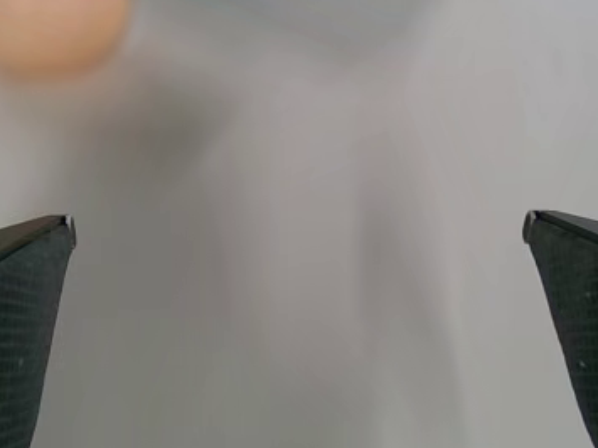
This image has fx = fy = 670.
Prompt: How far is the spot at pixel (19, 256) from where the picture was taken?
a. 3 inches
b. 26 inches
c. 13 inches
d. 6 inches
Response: a

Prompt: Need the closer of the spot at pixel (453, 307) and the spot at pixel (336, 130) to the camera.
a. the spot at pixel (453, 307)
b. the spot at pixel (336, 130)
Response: a

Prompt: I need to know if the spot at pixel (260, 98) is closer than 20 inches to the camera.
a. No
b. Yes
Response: b

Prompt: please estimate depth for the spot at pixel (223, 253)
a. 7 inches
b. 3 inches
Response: a

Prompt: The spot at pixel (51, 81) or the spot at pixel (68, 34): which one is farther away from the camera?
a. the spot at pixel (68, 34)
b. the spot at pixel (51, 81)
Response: b

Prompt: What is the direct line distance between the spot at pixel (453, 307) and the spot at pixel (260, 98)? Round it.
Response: 4 inches

